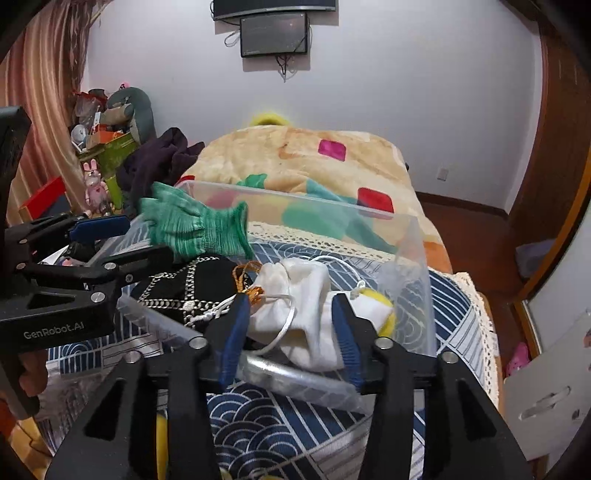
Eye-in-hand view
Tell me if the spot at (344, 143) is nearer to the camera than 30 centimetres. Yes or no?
no

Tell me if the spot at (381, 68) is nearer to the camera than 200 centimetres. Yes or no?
yes

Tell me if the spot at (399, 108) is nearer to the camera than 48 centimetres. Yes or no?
no

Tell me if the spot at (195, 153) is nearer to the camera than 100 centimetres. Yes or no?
yes

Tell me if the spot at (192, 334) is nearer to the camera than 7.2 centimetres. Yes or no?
no

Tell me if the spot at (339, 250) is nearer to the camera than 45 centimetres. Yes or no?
yes

